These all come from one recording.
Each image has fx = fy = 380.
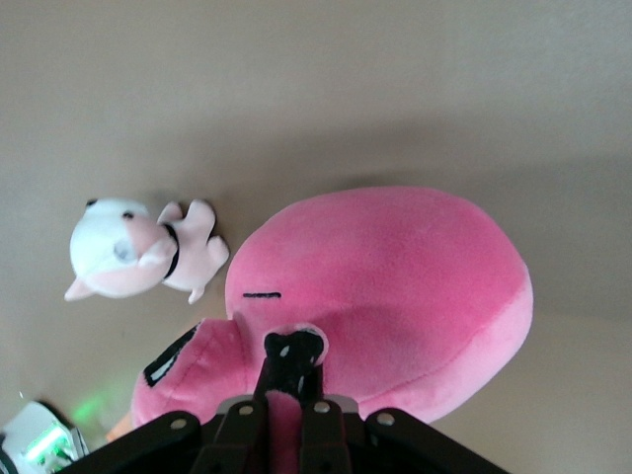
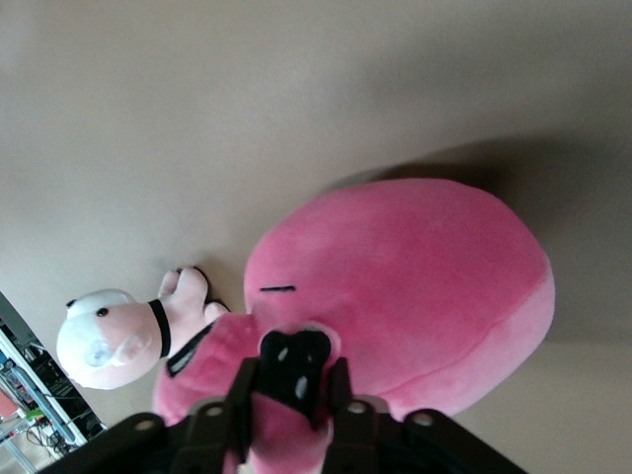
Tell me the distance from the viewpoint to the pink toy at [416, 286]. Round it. 7 inches
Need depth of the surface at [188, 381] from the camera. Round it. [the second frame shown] 6 inches
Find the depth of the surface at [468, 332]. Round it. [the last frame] 7 inches
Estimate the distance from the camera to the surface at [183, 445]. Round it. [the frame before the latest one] 4 inches
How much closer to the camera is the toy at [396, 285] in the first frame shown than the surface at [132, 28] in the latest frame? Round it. 7 inches
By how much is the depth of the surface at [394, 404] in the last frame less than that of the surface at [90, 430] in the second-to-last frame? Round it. 30 inches
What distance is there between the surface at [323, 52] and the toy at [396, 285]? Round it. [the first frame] 12 inches
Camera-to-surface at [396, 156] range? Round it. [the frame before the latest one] 16 inches
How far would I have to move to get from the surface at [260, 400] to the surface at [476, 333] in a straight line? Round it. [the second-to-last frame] 4 inches
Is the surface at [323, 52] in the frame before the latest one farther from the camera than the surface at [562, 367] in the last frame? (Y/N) Y
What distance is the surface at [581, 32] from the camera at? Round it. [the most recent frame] 7 inches
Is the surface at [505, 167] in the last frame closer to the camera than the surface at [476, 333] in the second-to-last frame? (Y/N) N
